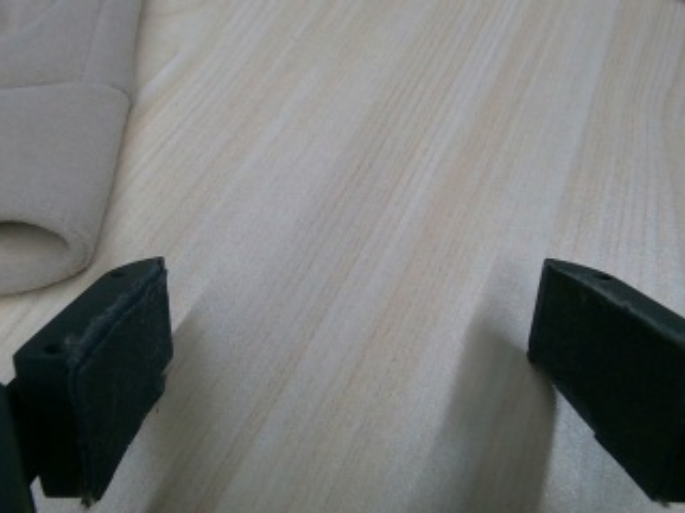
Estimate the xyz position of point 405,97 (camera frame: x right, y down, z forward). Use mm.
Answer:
(19, -49, 143)

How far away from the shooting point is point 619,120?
14.3 cm

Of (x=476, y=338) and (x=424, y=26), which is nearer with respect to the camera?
(x=476, y=338)

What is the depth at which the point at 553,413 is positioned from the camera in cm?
10.2

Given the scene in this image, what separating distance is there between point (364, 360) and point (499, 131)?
0.262 ft

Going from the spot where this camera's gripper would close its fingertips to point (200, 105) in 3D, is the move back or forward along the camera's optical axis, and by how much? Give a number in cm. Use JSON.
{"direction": "forward", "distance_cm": 2.3}

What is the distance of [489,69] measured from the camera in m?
0.151

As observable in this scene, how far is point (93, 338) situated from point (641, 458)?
0.080m

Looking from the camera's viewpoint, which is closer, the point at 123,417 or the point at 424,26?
the point at 123,417

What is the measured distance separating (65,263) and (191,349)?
38mm

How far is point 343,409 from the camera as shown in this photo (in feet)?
0.324

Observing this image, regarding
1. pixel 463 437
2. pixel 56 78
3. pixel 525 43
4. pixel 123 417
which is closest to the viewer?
pixel 123 417

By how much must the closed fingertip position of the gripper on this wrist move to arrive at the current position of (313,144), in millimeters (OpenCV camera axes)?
(-10, -40, 19)

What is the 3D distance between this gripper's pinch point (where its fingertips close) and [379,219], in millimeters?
21

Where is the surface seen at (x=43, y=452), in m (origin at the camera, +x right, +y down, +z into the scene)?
(-0.040, 0.026, 0.059)

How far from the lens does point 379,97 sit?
14.3 centimetres

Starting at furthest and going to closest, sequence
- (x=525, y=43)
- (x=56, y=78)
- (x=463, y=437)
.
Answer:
(x=525, y=43)
(x=56, y=78)
(x=463, y=437)

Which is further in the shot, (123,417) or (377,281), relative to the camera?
(377,281)

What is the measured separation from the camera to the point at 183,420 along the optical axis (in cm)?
9.5

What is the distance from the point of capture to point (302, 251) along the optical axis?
0.380ft

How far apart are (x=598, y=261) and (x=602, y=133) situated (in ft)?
0.146

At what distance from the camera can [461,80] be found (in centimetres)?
14.8

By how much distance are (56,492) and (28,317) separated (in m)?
0.057

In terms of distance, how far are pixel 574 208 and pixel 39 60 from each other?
160mm

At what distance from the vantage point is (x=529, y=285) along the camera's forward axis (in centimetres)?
11.5

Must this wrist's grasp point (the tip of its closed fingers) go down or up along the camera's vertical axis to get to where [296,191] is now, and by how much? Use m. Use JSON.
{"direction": "up", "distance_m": 0.025}

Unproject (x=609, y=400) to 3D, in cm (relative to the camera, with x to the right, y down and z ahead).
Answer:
(4.2, 2.3, 7.6)
